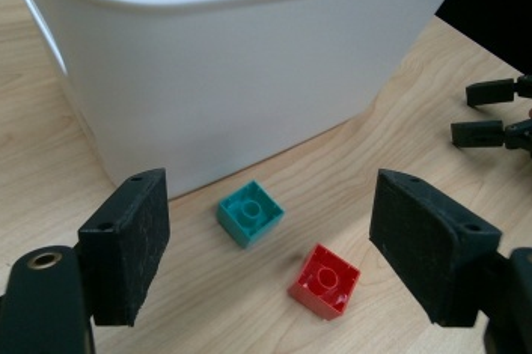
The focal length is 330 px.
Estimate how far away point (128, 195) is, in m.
0.084
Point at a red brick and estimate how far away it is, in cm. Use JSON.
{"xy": [324, 280], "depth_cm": 20.5}
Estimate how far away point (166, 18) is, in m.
0.106
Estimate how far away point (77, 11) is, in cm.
10.4
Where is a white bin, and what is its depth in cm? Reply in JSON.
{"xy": [235, 76], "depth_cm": 14.8}
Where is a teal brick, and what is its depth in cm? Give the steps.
Pixel: (250, 214)
Edges: (226, 231), (269, 194)
Size in the image = sqrt((269 - 226)**2 + (231 - 194)**2) = 57 px
Actual size ~ 3.8 cm
Distance from the camera = focal length * actual size / size in the image = 330 * 3.8 / 57 = 22.0 cm
